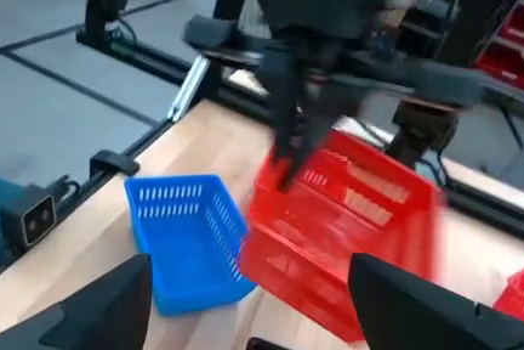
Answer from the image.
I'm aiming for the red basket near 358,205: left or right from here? right
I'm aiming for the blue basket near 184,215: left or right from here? left
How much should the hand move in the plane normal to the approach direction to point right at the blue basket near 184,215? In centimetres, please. It's 4.5 centimetres left and 12.4 centimetres down.
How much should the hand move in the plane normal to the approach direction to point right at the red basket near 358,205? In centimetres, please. You'd move 11.3 centimetres right and 6.6 centimetres down.
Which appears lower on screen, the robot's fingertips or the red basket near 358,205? The robot's fingertips are lower in the photo.
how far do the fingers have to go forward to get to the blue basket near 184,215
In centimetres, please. Around 33.9 centimetres forward.
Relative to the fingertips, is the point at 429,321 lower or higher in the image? The point at 429,321 is lower in the image.
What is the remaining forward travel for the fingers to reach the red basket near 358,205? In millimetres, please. 219 millimetres.
